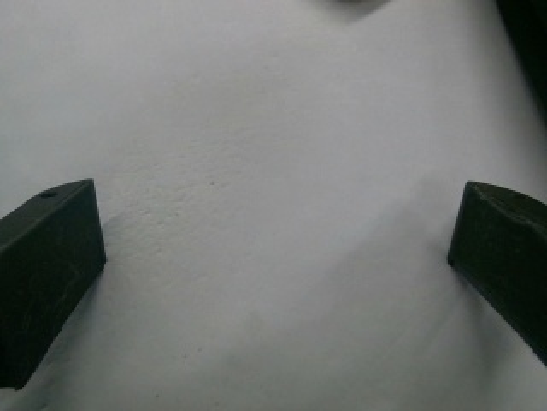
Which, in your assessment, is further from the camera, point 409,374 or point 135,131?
point 135,131

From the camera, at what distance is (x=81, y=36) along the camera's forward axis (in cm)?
12.4

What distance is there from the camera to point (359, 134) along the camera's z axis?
116mm

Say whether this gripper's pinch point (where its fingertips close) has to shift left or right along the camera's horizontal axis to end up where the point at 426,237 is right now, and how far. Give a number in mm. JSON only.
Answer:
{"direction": "right", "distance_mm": 38}

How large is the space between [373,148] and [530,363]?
0.224 ft

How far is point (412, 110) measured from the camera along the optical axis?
121 mm

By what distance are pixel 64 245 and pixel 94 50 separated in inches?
3.21

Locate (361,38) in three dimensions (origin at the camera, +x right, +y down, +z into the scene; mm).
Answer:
(31, -59, 132)

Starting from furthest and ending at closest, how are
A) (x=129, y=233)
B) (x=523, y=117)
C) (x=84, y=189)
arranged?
(x=523, y=117) > (x=129, y=233) > (x=84, y=189)

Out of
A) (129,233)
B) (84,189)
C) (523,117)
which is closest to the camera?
(84,189)

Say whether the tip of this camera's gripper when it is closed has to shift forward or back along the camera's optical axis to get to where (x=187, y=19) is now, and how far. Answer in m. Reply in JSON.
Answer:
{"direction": "forward", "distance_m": 0.018}

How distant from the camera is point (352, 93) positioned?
0.401ft

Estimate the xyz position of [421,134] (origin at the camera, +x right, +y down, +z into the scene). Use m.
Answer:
(0.046, -0.022, 0.118)

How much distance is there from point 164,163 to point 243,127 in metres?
0.026

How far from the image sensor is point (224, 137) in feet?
0.369

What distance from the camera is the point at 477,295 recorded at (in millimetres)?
99

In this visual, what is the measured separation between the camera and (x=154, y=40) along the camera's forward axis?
12.5 cm

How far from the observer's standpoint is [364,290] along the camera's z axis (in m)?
0.097

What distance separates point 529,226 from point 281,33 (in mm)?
99

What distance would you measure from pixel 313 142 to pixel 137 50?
68 millimetres

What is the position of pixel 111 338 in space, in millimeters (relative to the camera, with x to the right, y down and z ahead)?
(-39, 32, 88)

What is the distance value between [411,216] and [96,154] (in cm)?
9.3

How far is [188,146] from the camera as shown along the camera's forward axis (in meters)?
0.110

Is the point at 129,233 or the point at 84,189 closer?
the point at 84,189

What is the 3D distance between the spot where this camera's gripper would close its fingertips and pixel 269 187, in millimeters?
10

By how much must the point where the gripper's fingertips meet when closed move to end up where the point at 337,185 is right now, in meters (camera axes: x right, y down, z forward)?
(0.015, -0.008, -0.003)
